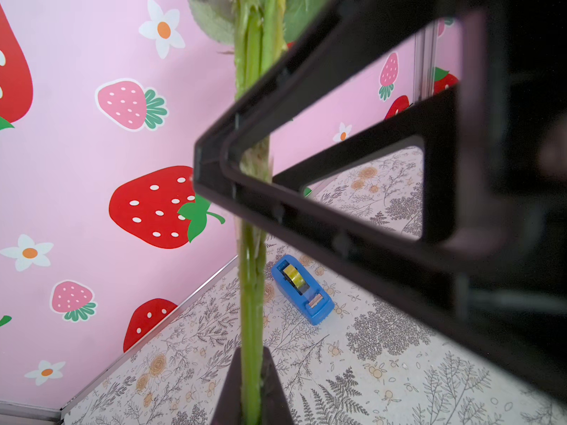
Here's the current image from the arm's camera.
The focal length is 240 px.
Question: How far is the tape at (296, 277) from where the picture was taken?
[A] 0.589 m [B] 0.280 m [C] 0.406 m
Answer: C

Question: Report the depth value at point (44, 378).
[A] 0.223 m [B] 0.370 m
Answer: B

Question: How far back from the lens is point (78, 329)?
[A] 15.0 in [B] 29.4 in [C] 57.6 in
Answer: A

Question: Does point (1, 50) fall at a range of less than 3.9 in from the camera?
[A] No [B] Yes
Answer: A

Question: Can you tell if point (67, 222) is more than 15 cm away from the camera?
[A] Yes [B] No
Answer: A

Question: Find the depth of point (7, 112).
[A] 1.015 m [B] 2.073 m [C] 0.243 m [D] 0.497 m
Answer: C

